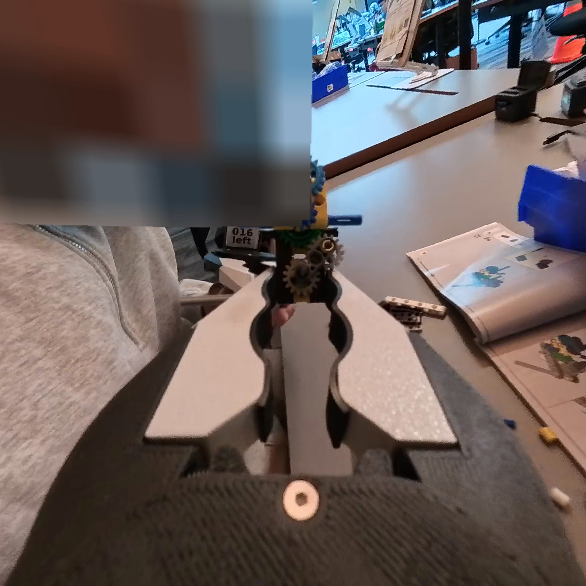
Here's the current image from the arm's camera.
**is the point at (12, 238) closer than 300 mm to the camera
Answer yes or no.**
yes

**Estimate the true distance between the point at (306, 546) and the point at (202, 299).**
337 mm

**Compute the depth of the point at (1, 562) in camera coordinates.**
127 mm

**Range to the point at (202, 299)?**
361 mm

**How far is the point at (436, 98) to the point at (1, 562)?**
1173 mm

**farther from camera: the point at (355, 304) or the point at (436, 98)?**
the point at (436, 98)

**Estimate the distance between the camera and the point at (306, 546).**
44 mm

**How far from the point at (12, 238) is the point at (355, 304)?**
231 mm

